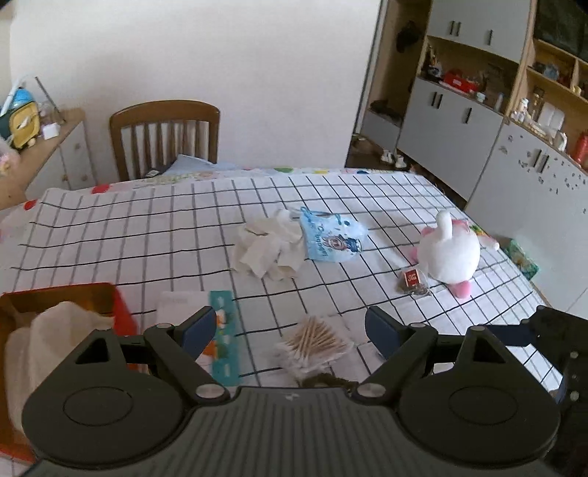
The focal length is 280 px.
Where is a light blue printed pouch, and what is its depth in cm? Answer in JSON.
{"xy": [331, 239], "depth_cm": 40.6}
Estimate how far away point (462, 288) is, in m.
0.344
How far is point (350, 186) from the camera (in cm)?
55.2
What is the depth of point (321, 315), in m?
0.311
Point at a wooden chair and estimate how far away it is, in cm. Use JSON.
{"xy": [165, 138], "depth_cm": 96.7}
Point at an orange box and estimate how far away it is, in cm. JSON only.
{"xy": [63, 294], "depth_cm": 21.1}
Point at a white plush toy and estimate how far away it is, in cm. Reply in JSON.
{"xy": [450, 253], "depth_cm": 33.6}
